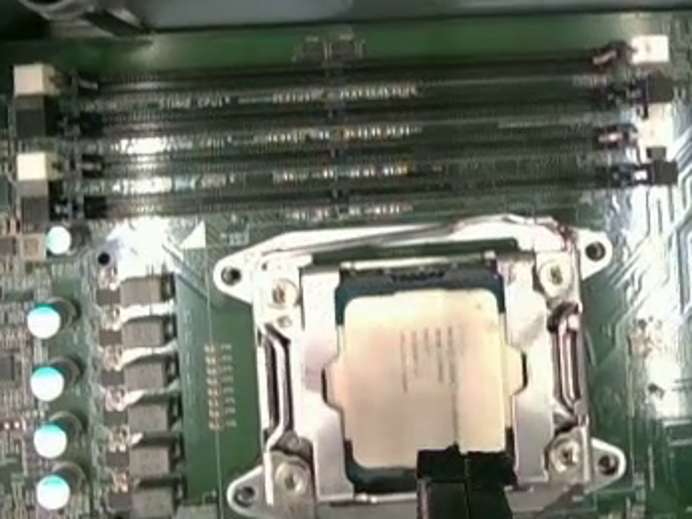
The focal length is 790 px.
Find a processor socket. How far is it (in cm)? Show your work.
Pixel: (409, 340)
Endpoints: (260, 383), (582, 360)
Span in the image = √((582 − 260)² + (383 − 360)²) = 323 px
Real span ≈ 8.3 cm
Depth = focal length × real span / span in the image = 790 × 8.3 / 323 = 20.3 cm
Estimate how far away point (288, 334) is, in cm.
20.1
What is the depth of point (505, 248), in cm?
20.5
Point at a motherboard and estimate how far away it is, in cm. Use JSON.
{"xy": [140, 312], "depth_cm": 20.1}
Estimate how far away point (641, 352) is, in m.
0.211
